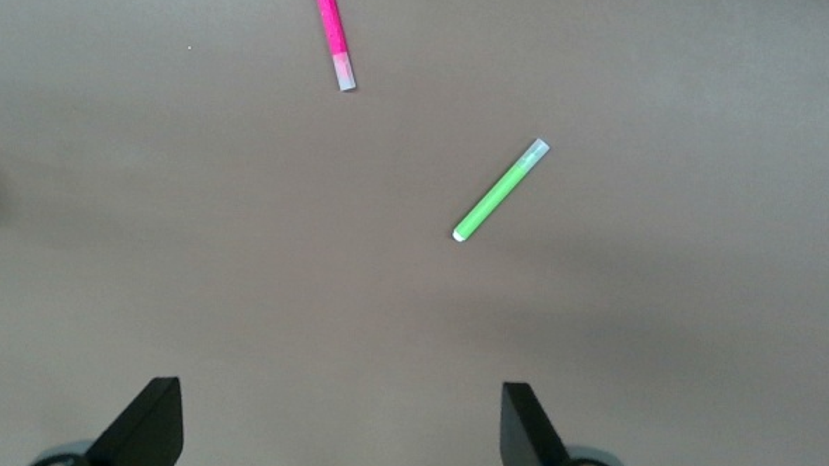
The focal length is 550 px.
> To crop the slim pink pen at 329,18 out of this picture while leaving the slim green pen at 500,190 in, which edge, left or right, should the crop come from?
left
> Trimming the picture from its left side, which would disappear sooner: the slim green pen at 500,190 or the slim pink pen at 329,18?
the slim pink pen
> Sliding a ruler held flat across the picture from its bottom edge upward, which of the slim pink pen at 329,18 or the slim green pen at 500,190 does the ruler reach first?
the slim green pen
